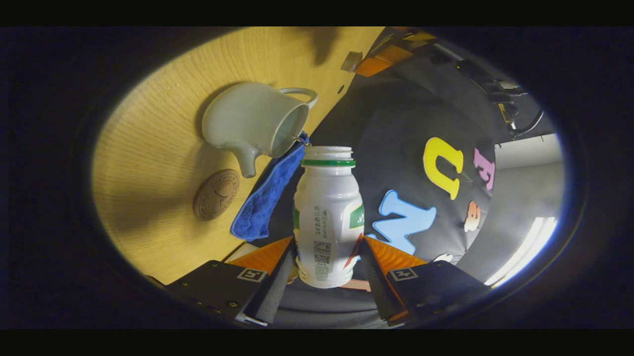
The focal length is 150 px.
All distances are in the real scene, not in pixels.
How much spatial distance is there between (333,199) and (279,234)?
434 millimetres

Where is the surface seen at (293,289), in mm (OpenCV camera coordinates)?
(-92, 441, 451)

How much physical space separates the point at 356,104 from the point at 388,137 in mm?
209

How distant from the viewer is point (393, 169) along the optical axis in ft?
1.69

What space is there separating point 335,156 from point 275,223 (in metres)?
0.43

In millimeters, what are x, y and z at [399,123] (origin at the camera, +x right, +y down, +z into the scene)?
(353, -322, 501)

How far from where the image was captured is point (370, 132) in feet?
1.67

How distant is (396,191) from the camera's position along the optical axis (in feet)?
1.71

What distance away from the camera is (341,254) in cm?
11.3

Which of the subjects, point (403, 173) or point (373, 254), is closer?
point (373, 254)

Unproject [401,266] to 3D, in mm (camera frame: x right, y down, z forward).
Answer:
(61, 63, 79)

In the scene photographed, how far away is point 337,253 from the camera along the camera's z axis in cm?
11.2

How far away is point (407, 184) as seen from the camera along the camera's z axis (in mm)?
516

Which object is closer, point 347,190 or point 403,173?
point 347,190

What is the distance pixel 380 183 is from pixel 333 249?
476mm

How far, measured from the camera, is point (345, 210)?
0.343 ft

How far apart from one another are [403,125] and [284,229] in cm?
67.3

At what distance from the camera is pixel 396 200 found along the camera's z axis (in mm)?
524

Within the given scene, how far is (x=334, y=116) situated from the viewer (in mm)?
514

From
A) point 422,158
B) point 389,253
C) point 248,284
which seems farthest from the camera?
point 422,158

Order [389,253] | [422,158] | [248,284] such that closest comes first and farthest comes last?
[248,284] → [389,253] → [422,158]

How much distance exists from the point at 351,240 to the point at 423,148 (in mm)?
632

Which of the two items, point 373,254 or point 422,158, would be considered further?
point 422,158
